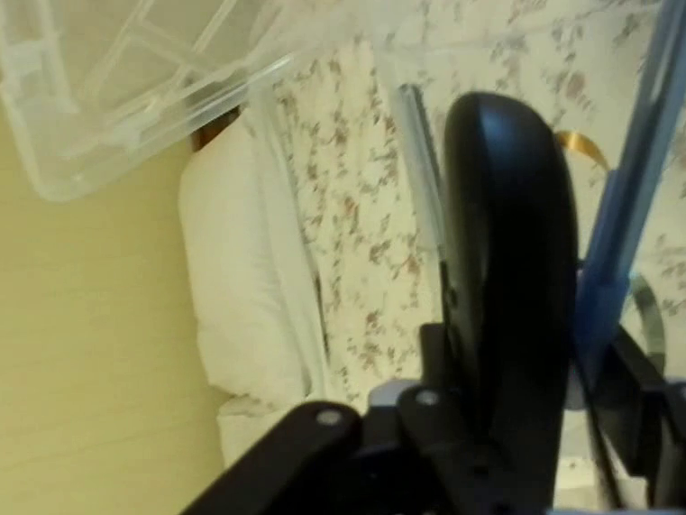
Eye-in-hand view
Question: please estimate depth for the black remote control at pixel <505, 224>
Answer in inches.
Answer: 5.1

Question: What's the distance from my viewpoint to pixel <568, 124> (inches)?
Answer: 26.4

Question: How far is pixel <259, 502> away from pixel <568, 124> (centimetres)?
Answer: 64.9

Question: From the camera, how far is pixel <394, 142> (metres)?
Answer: 1.035

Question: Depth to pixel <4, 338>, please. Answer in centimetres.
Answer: 156.8

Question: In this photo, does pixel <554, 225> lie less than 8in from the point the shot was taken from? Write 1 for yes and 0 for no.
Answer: 1

